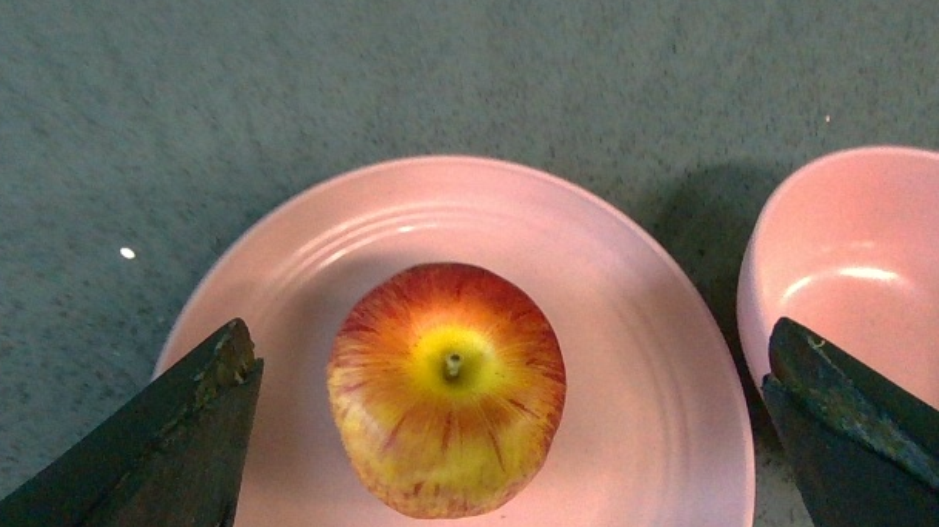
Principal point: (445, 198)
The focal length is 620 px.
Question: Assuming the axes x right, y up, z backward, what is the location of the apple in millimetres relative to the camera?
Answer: (1, -47, -167)

